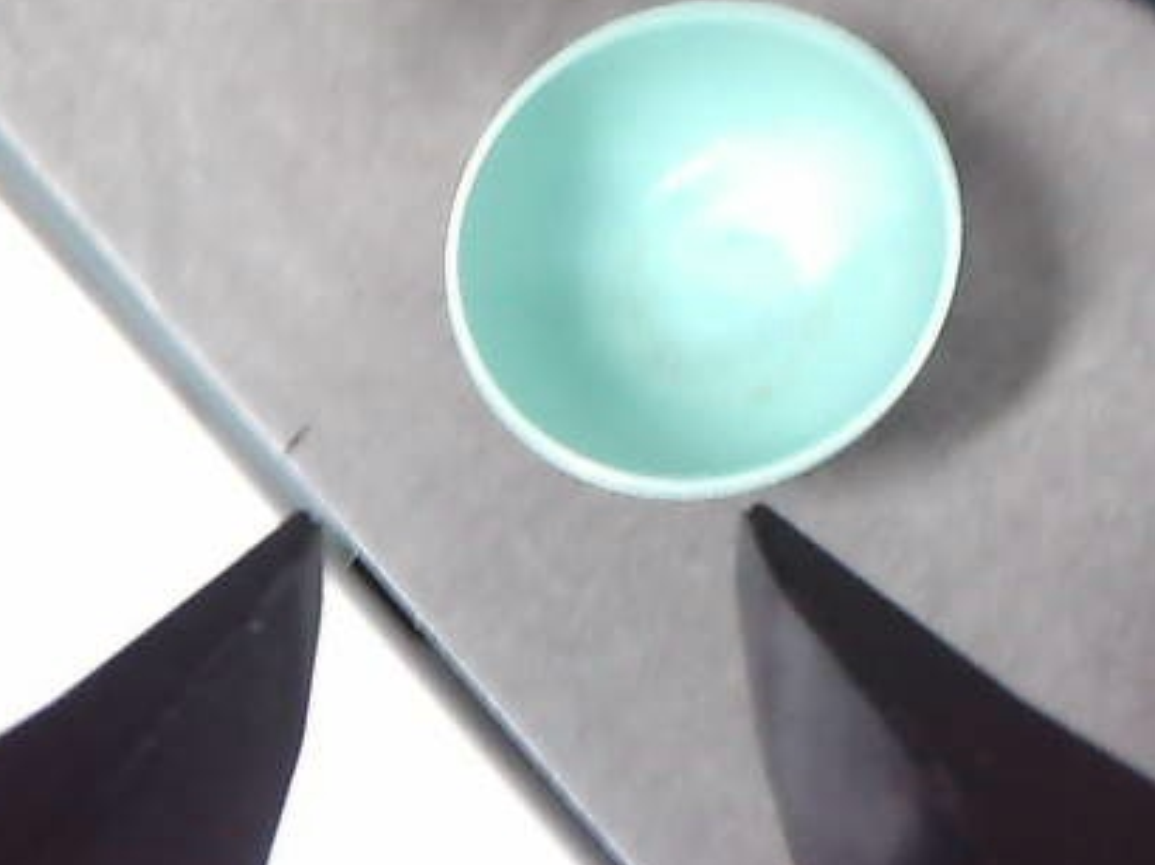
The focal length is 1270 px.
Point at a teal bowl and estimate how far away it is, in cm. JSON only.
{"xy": [705, 238], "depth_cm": 35.0}
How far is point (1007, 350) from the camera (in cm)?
31.7
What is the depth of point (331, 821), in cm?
33.4
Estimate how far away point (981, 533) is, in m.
0.306
